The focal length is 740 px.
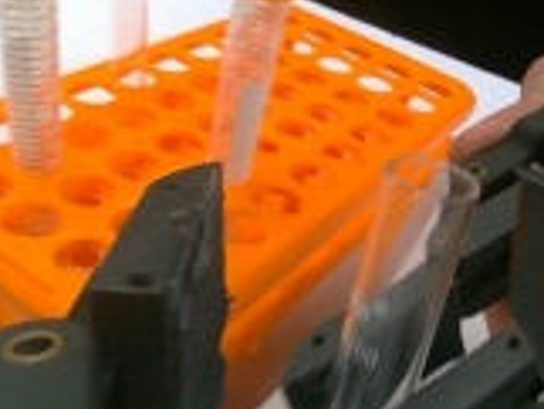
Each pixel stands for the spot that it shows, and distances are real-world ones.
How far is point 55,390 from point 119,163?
0.196 meters

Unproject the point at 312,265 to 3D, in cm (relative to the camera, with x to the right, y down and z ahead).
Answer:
(1.5, 2.2, 26.4)

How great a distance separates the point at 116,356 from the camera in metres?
0.076

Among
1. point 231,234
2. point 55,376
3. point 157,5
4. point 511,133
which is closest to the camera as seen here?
point 55,376

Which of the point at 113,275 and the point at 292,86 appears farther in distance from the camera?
the point at 292,86

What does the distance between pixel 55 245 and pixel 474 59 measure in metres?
1.008

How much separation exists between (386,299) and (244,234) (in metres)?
0.119

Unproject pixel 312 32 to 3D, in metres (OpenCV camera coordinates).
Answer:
(0.021, -0.089, 0.379)

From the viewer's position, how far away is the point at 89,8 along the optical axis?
46.2 centimetres

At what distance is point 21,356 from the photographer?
0.236 ft

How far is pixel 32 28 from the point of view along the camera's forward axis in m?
0.205

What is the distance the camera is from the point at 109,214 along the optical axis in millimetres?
230

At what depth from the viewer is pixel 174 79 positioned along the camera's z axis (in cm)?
30.7

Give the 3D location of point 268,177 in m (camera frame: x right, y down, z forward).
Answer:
(-0.001, -0.010, 0.262)

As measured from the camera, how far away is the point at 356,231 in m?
0.289

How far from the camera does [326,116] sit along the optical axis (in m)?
0.313

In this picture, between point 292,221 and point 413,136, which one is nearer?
point 292,221

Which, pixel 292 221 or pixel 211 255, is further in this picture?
pixel 292 221

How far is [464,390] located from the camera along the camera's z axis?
4.81 inches

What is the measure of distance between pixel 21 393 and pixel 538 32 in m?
1.097

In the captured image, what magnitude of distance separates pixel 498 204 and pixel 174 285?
0.108 metres

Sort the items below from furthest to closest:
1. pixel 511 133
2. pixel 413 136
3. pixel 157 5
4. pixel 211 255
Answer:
pixel 157 5 > pixel 413 136 > pixel 511 133 > pixel 211 255

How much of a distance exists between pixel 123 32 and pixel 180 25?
193 millimetres
